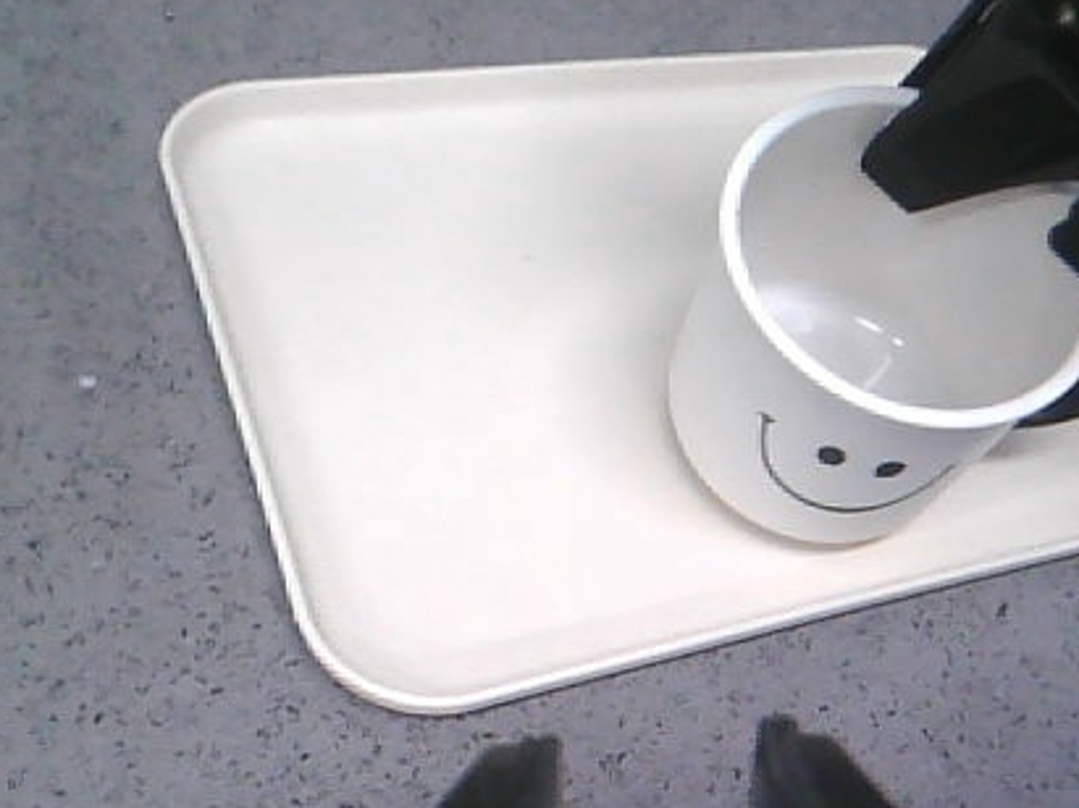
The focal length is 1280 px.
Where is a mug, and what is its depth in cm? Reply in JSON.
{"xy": [870, 344], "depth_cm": 37.5}
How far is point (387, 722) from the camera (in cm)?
31.1
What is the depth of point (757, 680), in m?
0.341
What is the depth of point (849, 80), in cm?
48.8
